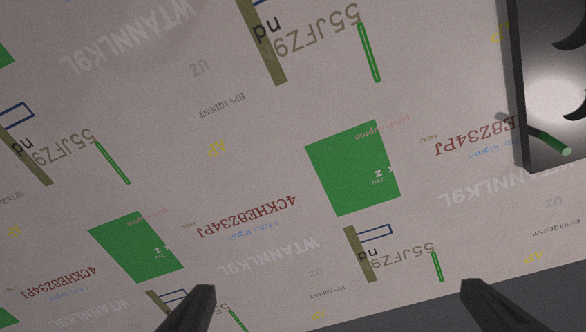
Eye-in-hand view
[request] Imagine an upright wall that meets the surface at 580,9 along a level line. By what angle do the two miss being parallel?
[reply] 90 degrees
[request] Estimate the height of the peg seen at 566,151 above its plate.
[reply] 2.5cm
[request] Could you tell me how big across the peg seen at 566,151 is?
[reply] 0.6cm
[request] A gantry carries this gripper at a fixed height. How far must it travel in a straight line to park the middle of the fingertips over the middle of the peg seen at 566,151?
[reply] 16.4cm
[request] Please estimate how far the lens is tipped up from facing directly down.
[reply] 29 degrees
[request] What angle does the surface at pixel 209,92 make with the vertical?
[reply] 90 degrees
